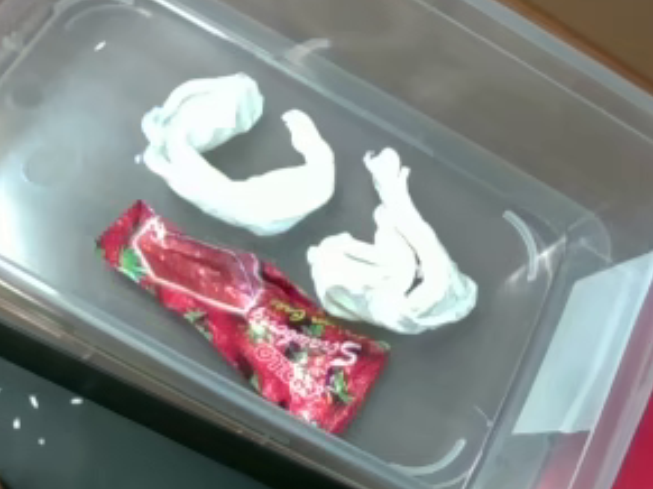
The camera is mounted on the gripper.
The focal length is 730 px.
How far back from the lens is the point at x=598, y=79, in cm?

29.6

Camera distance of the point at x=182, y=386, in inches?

12.2

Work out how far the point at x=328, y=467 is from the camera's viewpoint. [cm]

30.0

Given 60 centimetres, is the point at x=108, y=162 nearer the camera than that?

Yes.

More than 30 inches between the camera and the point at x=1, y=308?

No.

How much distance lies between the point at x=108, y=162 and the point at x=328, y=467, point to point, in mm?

174

